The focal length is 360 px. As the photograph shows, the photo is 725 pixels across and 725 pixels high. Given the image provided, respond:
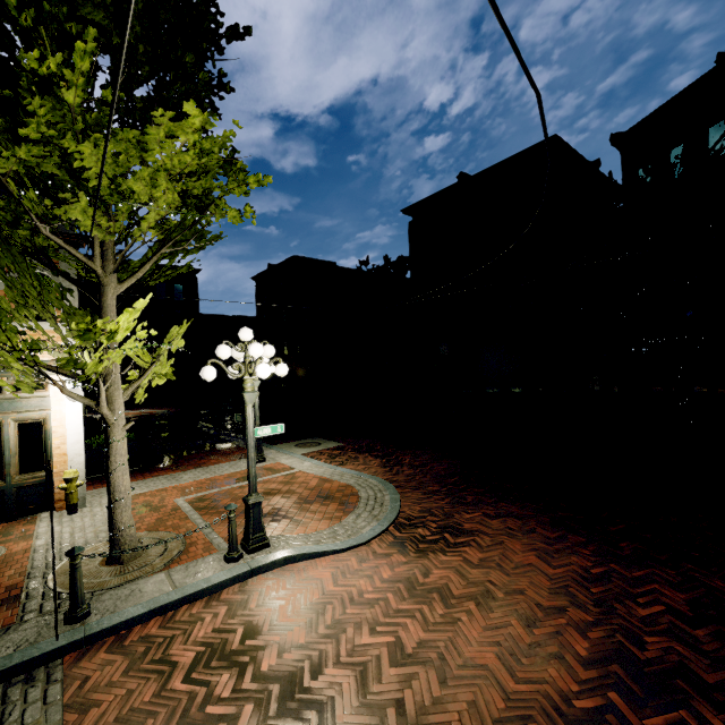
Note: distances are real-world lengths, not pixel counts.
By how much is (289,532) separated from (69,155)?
6470 millimetres

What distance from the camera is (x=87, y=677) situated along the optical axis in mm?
3768

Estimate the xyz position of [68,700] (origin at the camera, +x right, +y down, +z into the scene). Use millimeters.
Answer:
(-2849, 3278, 3514)

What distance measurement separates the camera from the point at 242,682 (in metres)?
3.63

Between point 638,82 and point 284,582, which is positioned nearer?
point 284,582

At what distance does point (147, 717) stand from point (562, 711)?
3.73 metres

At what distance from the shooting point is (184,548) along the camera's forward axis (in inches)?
242

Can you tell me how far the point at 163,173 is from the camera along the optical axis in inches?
208

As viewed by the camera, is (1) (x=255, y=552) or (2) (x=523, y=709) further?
(1) (x=255, y=552)

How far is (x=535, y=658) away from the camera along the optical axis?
12.4 feet

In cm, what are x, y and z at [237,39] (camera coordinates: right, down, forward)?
(-170, -439, 492)

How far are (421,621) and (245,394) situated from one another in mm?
4028

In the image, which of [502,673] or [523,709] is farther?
[502,673]

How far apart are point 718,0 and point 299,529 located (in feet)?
321

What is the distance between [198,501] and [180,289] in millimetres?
39354

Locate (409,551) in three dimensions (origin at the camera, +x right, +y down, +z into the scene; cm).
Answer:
(78, 315, 605)

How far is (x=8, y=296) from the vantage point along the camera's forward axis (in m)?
5.42

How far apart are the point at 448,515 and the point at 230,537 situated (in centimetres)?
419

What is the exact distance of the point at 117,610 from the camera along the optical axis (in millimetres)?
4637

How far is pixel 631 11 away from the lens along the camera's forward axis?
64.9m

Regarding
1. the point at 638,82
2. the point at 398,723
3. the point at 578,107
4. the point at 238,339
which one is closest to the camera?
the point at 398,723

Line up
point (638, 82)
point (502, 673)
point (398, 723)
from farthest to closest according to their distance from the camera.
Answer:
point (638, 82) → point (502, 673) → point (398, 723)

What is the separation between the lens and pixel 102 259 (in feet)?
19.2
